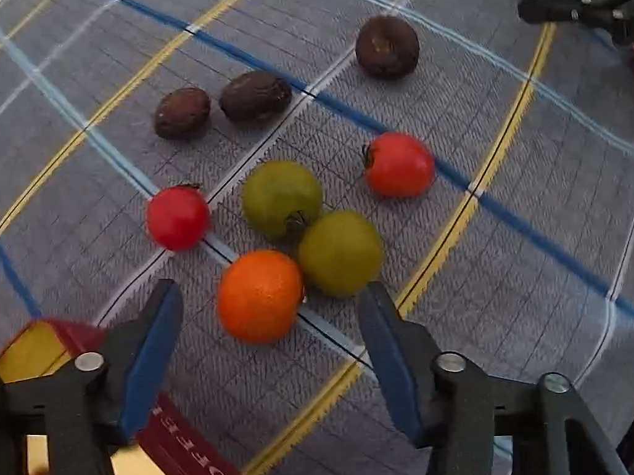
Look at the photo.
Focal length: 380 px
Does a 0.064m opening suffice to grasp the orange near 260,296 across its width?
Yes
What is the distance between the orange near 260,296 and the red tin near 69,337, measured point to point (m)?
0.083m
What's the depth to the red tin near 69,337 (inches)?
5.3in
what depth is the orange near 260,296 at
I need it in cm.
14.3cm
